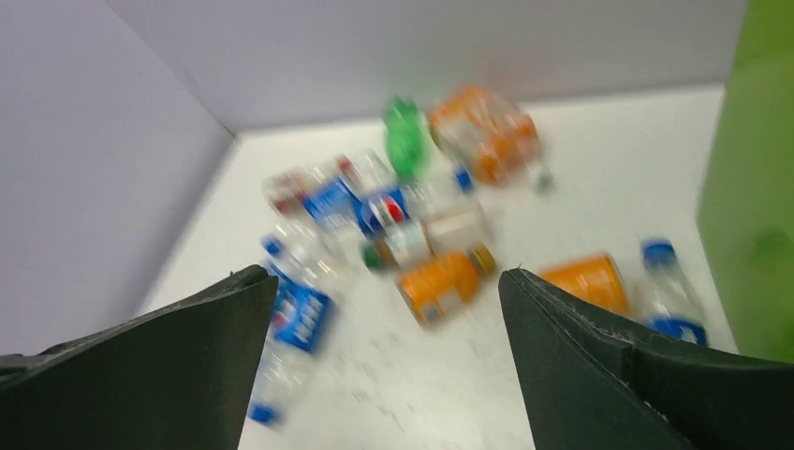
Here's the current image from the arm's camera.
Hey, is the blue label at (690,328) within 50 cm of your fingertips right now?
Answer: yes
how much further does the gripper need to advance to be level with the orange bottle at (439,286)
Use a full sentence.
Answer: Projected onto the approach axis, the distance from the fingertips to the orange bottle at (439,286) comes to 16.5 cm.
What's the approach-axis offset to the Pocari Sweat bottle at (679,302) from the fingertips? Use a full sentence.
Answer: For the fingertips to be even with the Pocari Sweat bottle at (679,302), the arm must advance 12.2 cm.
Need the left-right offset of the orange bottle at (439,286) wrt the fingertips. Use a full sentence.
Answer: Measured sideways from the fingers, the position of the orange bottle at (439,286) is 5.6 cm to the right.
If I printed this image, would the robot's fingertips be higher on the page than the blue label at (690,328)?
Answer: Yes.
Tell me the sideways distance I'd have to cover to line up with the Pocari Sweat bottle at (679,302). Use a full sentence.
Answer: Measured sideways from the fingers, the position of the Pocari Sweat bottle at (679,302) is 29.7 cm to the right.
